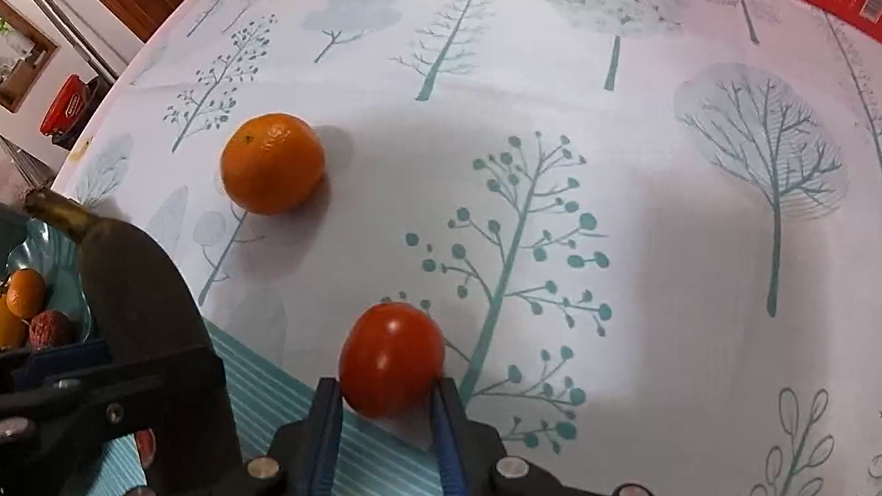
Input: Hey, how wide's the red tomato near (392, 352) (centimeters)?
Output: 3
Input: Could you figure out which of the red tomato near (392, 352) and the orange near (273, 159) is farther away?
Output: orange
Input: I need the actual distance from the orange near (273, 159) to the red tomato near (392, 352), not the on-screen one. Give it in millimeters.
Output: 90
